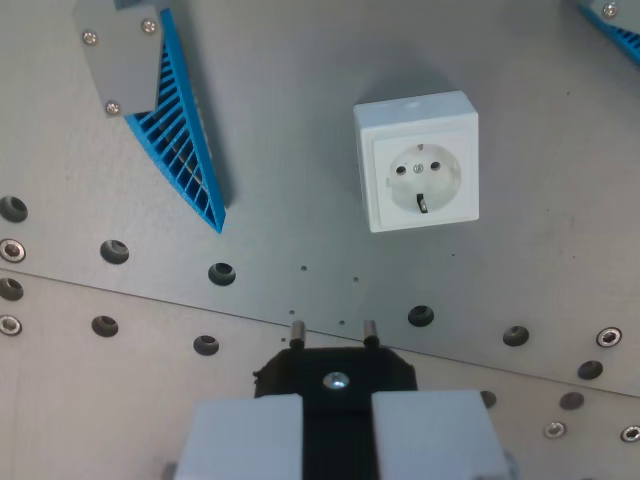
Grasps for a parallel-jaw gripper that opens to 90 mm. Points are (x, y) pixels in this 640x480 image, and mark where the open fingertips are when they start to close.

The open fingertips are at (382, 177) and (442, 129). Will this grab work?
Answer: No

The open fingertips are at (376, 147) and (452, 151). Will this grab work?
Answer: No

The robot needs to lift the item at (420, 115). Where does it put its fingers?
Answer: [[343, 168], [487, 149]]

